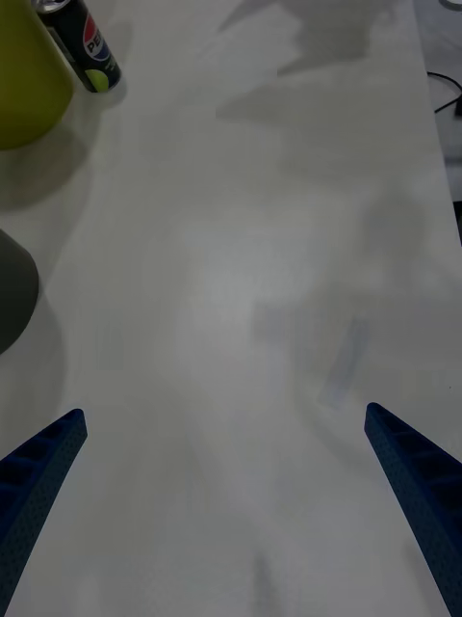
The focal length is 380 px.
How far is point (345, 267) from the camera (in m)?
0.355
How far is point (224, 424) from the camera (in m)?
0.333
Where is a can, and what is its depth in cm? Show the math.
Position in the image: (71, 26)
Edge pixels: (61, 50), (97, 28)
Size in the image = √((97 − 61)² + (50 − 28)²) = 42 px
Actual size ≈ 4.9 cm
Distance from the camera = focal length × actual size ÷ size in the image = 380 × 4.9 ÷ 42 = 44.3 cm
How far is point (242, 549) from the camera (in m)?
0.298
